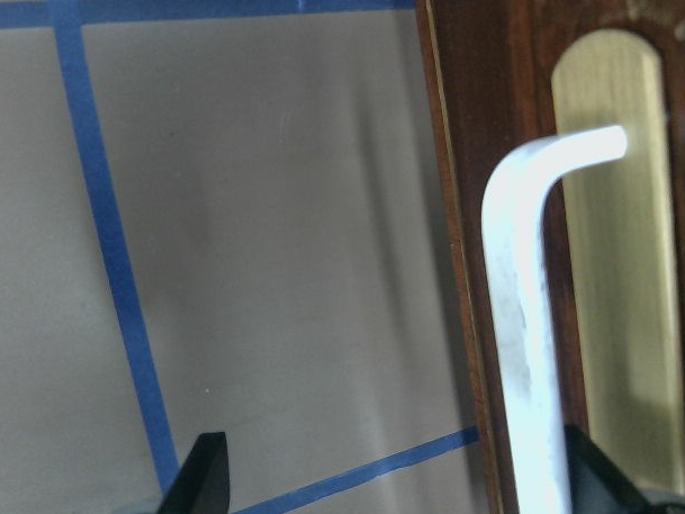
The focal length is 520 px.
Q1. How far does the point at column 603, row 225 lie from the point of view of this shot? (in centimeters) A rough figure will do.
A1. 14

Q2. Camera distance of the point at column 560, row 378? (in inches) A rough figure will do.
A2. 6

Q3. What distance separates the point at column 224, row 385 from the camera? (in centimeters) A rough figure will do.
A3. 25

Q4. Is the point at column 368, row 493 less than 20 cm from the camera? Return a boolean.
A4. false

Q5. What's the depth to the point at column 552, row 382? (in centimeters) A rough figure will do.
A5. 12

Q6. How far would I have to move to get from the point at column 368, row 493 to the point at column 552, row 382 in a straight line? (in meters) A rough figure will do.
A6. 0.19

